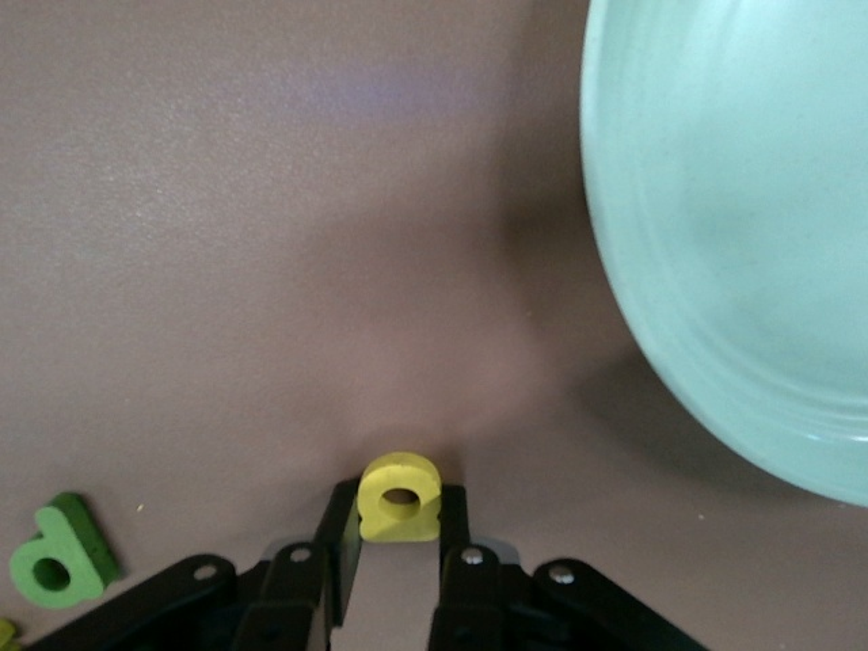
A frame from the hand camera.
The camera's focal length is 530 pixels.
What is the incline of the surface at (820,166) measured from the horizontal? 1°
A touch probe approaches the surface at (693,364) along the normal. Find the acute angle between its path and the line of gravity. 55°
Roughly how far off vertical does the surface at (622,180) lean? 39°
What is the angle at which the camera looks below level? 76°
